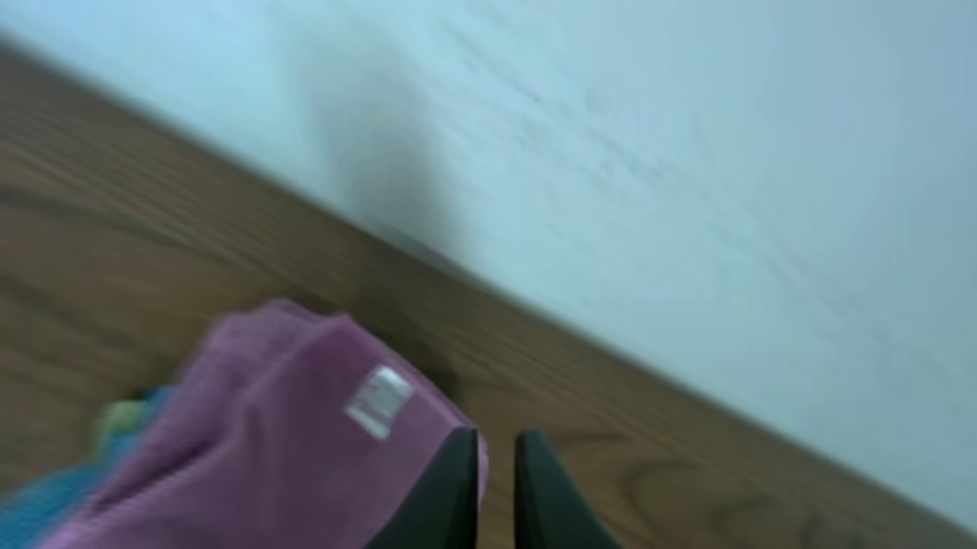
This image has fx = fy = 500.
Prompt: Counting pixel columns from the left edge, does the lilac cloth at <255, 470> come after the middle column?
A: yes B: no
Response: B

Prompt: Dragging the lilac cloth at <255, 470> to the left in the image: toward the centre or away from the centre?
A: away from the centre B: toward the centre
Response: A

